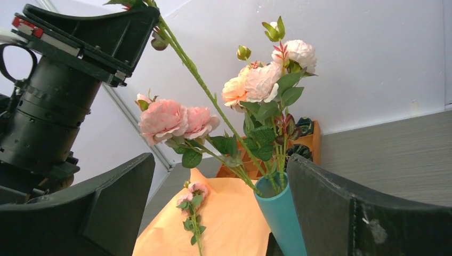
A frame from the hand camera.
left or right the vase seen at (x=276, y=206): right
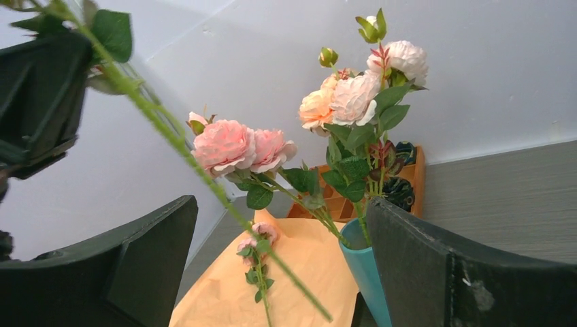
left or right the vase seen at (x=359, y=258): right
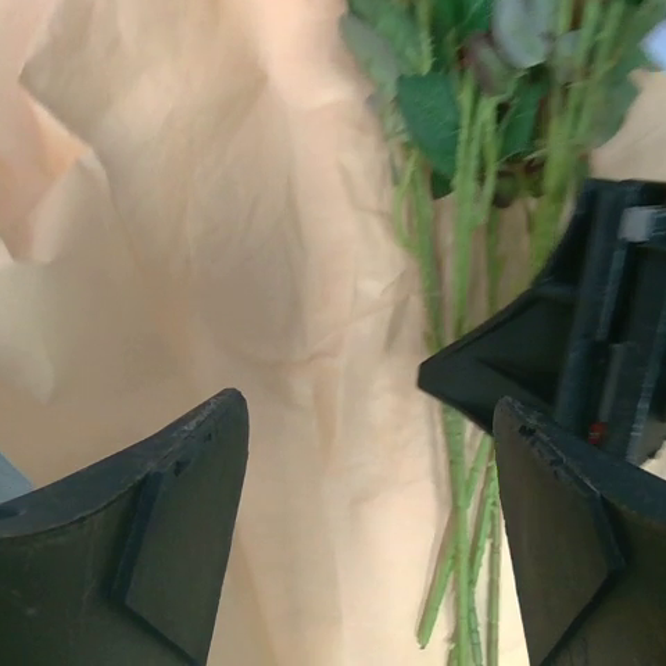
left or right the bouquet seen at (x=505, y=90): right
